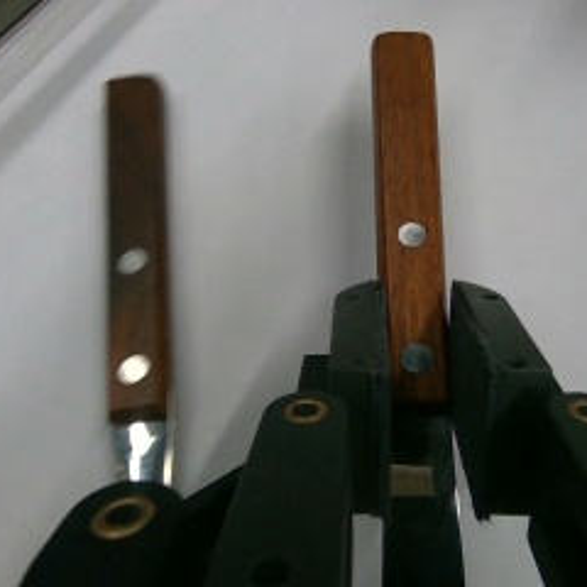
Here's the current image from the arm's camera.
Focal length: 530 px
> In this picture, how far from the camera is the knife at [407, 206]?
It's roughly 9.9 centimetres from the lens.
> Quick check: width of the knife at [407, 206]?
Roughly 1.2 centimetres.
